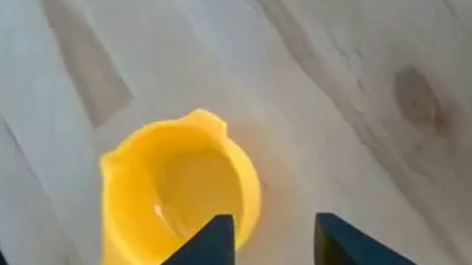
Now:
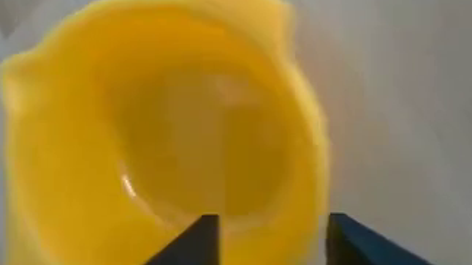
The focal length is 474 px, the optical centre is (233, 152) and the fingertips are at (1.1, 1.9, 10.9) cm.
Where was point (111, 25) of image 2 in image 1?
[153, 136]
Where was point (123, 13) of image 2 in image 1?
[158, 130]
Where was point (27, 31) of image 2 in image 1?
[108, 127]
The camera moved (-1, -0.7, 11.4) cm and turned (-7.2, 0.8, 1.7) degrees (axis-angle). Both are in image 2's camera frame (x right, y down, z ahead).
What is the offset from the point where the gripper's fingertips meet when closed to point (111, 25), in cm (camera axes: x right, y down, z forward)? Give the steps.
Same point in image 1: (153, 136)
Lens distortion: small
Without the rotation = (153, 136) rotated by (7.2, -0.8, -1.7) degrees = (144, 78)
Shift in y = 78 - 25 = 53 px
Pixels from centre = 78 - 152 = -74 px
Depth = (focal length · move down - pixels from centre · move ahead) / shift = (474 · (-0.7) - (-74) · 11.4) / 53 = (-331.8 - (-843.6)) / 53 = 511.8 / 53 = 9.7 cm
Right of the camera = (x - centre x) · depth / focal length = (111 - 233) · 9.7 / 474 = -2.5 cm
Down from the camera = (y - centre y) · depth / focal length = (25 - 152) · 9.7 / 474 = -2.6 cm
From the fingertips = (right, down, depth) - fingertips = (-2.5, -2.6, 9.7) - (1.1, 1.9, 10.9) = (-3.6, -4.5, -1.2) cm
Between the fingers? no
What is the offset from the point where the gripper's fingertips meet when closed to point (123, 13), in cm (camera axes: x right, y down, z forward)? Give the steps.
Same point in image 1: (158, 130)
Lens distortion: small
Without the rotation = (158, 130) rotated by (7.2, -0.8, -1.7) degrees = (149, 72)
Shift in y = 72 - 13 = 59 px
Pixels from centre = 72 - 152 = -80 px
Depth = (focal length · move down - pixels from centre · move ahead) / shift = (474 · (-0.7) - (-80) · 11.4) / 59 = (-331.8 - (-912)) / 59 = 580.2 / 59 = 9.8 cm
Right of the camera = (x - centre x) · depth / focal length = (123 - 233) · 9.8 / 474 = -2.3 cm
Down from the camera = (y - centre y) · depth / focal length = (13 - 152) · 9.8 / 474 = -2.9 cm
From the fingertips = (right, down, depth) - fingertips = (-2.3, -2.9, 9.8) - (1.1, 1.9, 10.9) = (-3.4, -4.8, -1.1) cm
Between the fingers? no
